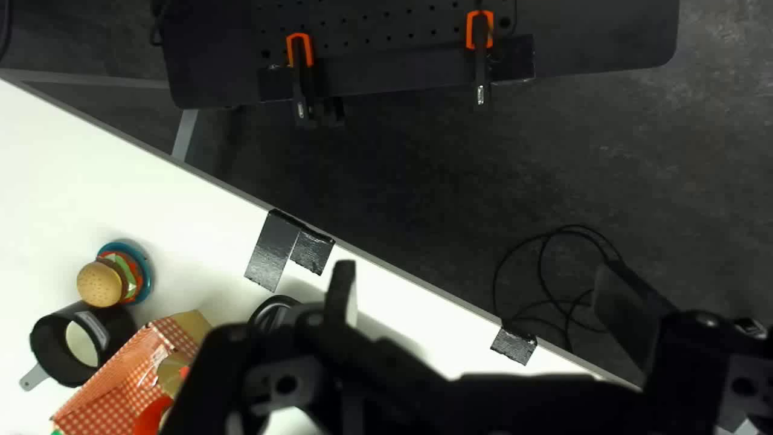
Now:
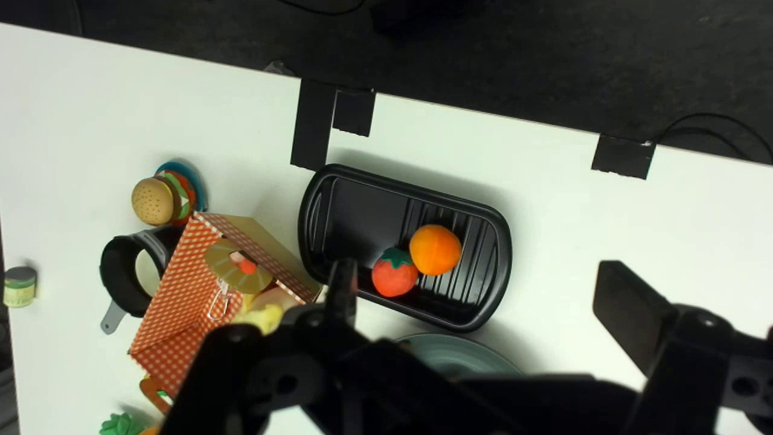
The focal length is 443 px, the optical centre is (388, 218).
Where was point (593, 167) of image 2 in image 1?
[492, 347]
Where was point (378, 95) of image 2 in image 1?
[335, 247]
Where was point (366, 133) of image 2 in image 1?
[319, 272]
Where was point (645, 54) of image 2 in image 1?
[555, 163]
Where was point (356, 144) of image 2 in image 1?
[308, 279]
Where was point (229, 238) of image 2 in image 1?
[180, 351]
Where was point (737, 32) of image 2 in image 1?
[625, 165]
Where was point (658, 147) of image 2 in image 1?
[538, 346]
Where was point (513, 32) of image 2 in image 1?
[454, 112]
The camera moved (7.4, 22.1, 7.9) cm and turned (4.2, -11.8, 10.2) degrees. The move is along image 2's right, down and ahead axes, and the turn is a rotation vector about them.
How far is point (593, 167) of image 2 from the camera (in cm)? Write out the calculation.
In image 1: (492, 347)
Lens distortion: small
Without the rotation = (492, 347) rotated by (-4.2, 11.8, -10.2) degrees = (626, 364)
Disparity in y = 364 - 167 = 197 px
Pixels from centre = 364 - 218 = 146 px
Depth = (focal length * move down - pixels from centre * move ahead) / disparity = (443 * 22.1 - 146 * 7.9) / 197 = (9790.3 - 1153.4) / 197 = 8636.9 / 197 = 43.8 cm
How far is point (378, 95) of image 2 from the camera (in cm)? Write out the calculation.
In image 1: (335, 247)
Lens distortion: small
Without the rotation = (335, 247) rotated by (-4.2, 11.8, -10.2) degrees = (435, 281)
Disparity in y = 281 - 95 = 186 px
Pixels from centre = 281 - 218 = 63 px
Depth = (focal length * move down - pixels from centre * move ahead) / disparity = (443 * 22.1 - 63 * 7.9) / 186 = (9790.3 - 497.7) / 186 = 9292.6 / 186 = 50.0 cm
